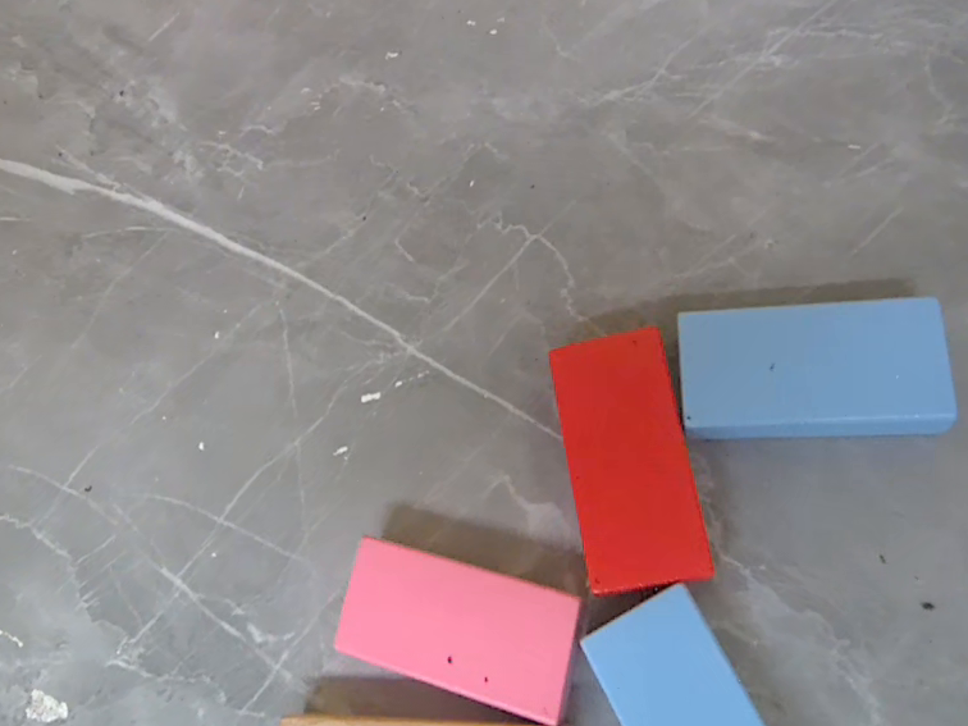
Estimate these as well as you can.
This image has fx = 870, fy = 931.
How wide does the hand have to open to take the red block at (647, 542) (cm)? Use a full sentence. The span of the red block at (647, 542) from edge to edge is 2.9cm.
